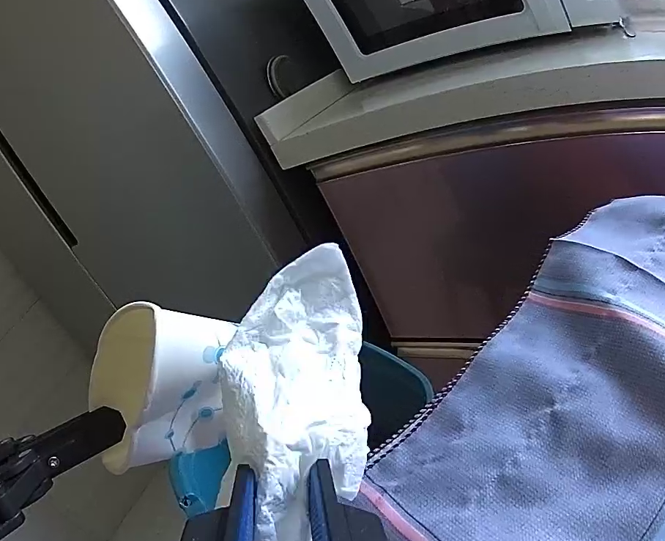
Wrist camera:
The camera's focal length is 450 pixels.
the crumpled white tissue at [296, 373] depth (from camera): 0.121 metres.
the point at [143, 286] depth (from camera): 0.789 metres.
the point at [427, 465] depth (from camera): 0.184 metres.
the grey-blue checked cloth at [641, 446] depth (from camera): 0.142 metres.
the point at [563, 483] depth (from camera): 0.151 metres.
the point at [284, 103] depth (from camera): 0.617 metres.
